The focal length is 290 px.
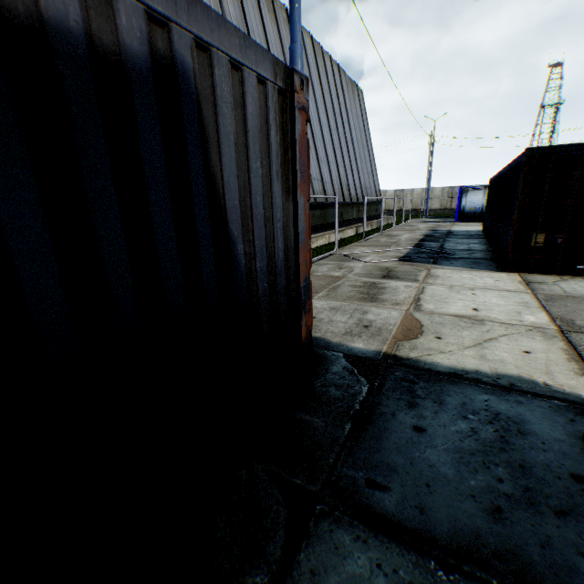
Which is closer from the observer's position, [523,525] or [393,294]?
[523,525]

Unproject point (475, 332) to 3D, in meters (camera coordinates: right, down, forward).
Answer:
(2.72, 0.60, 4.32)

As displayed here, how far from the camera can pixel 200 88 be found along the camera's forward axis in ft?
5.69

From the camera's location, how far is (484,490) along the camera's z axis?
1.98 m

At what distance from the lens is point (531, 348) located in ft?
12.5

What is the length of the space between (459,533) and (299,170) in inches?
114

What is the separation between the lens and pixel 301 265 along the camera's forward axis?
2.95 meters

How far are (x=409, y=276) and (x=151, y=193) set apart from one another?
7220mm

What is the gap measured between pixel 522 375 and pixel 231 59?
13.3 feet

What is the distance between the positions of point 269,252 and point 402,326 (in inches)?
118

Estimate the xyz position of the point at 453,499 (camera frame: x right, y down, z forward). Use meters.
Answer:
(1.07, 1.37, 1.93)

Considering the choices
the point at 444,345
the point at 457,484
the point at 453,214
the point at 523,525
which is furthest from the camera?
the point at 453,214

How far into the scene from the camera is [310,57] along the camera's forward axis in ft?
54.9

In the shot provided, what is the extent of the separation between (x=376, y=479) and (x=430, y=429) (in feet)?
2.47

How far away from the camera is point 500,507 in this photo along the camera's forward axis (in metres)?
1.86

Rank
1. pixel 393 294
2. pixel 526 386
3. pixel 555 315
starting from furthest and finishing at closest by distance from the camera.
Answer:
pixel 393 294 → pixel 555 315 → pixel 526 386

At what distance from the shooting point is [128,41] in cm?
133

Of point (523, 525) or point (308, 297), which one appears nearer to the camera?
point (523, 525)

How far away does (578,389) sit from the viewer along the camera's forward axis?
2973 millimetres

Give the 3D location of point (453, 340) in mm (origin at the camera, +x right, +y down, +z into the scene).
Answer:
(2271, 684, 4094)

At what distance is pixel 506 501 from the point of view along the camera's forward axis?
1901 mm

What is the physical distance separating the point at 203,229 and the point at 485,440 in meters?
2.74

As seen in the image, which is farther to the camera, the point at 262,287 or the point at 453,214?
the point at 453,214
